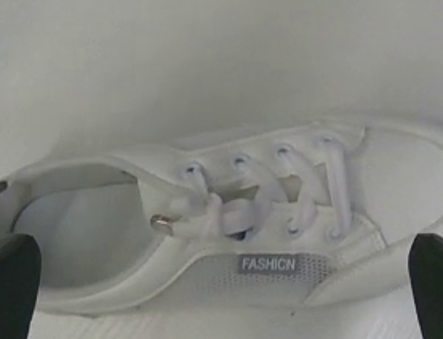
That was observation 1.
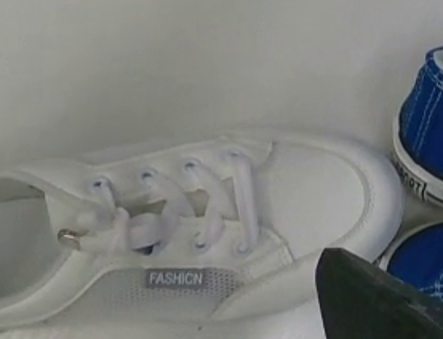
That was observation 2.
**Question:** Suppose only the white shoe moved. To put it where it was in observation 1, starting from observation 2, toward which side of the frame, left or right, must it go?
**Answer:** Right

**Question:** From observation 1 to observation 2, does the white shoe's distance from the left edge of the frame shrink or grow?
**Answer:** Shrink

